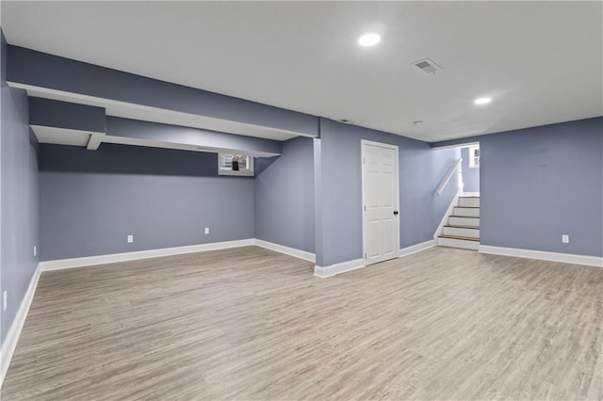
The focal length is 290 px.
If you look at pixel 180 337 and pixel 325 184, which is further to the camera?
pixel 325 184

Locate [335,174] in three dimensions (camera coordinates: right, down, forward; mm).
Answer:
(548, -413, 4555)

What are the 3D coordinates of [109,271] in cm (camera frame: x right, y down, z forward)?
(-315, 117, 469)

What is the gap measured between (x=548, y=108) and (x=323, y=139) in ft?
10.4

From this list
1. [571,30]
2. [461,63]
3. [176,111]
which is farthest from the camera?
[176,111]

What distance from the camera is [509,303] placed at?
3.18 m

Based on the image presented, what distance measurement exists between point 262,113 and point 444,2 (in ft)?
7.73

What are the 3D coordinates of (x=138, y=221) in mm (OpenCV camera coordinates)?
(-3185, 415, 5598)

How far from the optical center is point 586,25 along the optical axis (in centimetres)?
200

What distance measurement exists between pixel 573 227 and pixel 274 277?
5.02 meters

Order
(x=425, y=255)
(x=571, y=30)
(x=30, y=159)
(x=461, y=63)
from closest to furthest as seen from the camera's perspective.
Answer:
(x=571, y=30) → (x=461, y=63) → (x=30, y=159) → (x=425, y=255)

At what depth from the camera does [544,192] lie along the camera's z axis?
16.6ft

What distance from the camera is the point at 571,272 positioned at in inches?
169

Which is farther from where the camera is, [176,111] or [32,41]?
[176,111]

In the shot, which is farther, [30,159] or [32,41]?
[30,159]

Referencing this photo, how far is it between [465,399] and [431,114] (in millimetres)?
3606

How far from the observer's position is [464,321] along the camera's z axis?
9.08 feet

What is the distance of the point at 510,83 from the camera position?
9.96ft

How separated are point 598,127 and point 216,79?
229 inches

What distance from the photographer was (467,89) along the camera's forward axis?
3219mm

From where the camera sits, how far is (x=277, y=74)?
2781 millimetres

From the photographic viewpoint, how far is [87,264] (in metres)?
5.07

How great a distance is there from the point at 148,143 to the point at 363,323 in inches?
184
